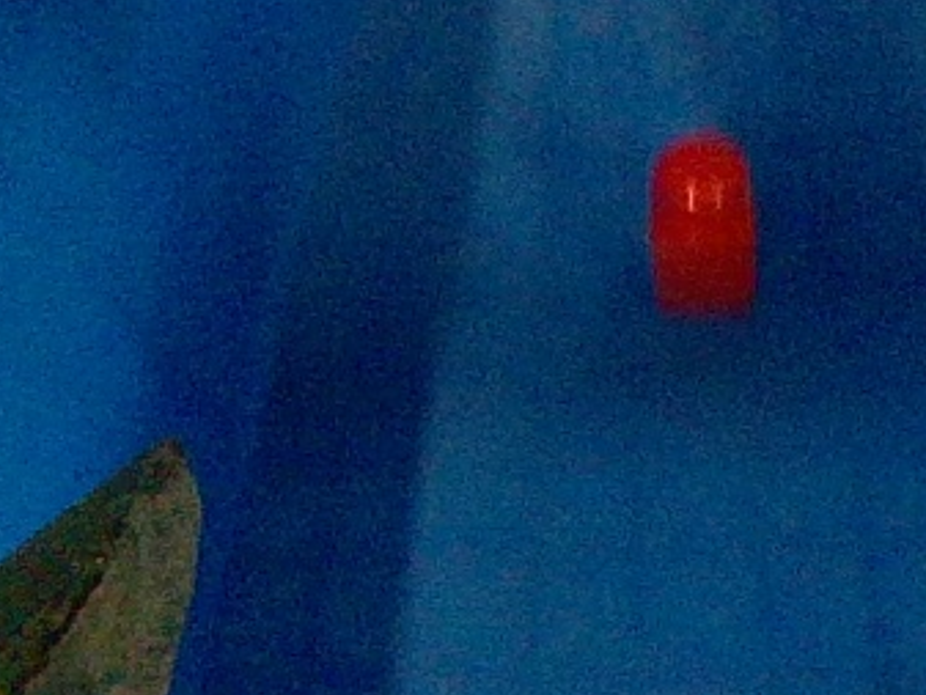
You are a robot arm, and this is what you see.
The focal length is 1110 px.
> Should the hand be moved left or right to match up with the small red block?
right
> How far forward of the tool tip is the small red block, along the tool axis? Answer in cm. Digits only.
19.7
